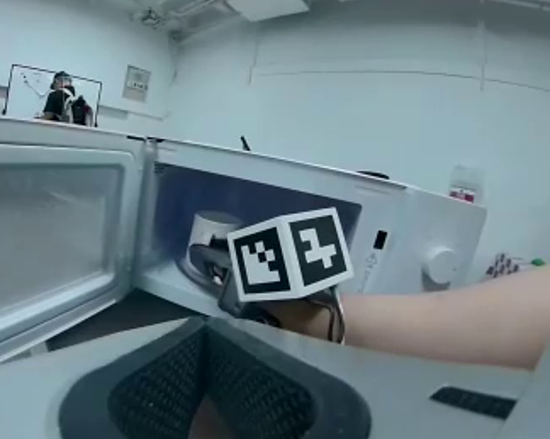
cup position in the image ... (213,234)
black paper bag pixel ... no black paper bag in this image
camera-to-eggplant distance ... not in frame
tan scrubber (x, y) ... not in view
